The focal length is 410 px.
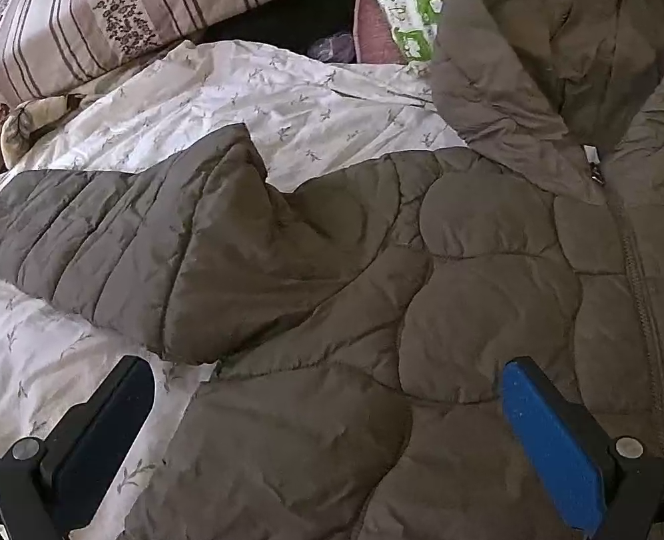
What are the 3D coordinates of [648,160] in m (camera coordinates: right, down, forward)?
(0.275, -0.089, 0.267)

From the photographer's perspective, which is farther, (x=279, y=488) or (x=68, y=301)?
(x=68, y=301)

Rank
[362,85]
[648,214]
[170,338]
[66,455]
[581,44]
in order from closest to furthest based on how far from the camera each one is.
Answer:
1. [66,455]
2. [170,338]
3. [648,214]
4. [581,44]
5. [362,85]

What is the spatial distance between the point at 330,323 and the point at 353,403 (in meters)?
0.05

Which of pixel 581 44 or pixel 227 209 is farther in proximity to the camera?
pixel 581 44

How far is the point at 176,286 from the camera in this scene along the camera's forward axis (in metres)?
0.20

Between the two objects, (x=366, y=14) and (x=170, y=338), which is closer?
(x=170, y=338)

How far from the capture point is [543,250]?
245 millimetres

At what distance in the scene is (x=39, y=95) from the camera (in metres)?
0.47

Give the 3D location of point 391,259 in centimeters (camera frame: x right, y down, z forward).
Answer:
(3.7, -0.6, 25.1)

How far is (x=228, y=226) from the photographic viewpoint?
223mm

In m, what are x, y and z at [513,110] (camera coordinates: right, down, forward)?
(0.156, -0.133, 0.305)

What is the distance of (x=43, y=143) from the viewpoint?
1.530 feet

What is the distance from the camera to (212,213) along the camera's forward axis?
22.5cm

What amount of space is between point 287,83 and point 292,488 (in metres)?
0.45

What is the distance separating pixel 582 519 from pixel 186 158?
0.994 feet

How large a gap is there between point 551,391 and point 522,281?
15.4 cm

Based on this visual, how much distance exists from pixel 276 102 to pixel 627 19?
402 mm

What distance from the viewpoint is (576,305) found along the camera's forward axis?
0.21 meters

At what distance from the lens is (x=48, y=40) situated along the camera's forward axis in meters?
0.41

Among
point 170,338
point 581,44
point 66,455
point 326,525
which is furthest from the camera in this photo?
point 581,44

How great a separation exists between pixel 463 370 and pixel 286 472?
0.10 m

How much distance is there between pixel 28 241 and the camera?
30.4 centimetres
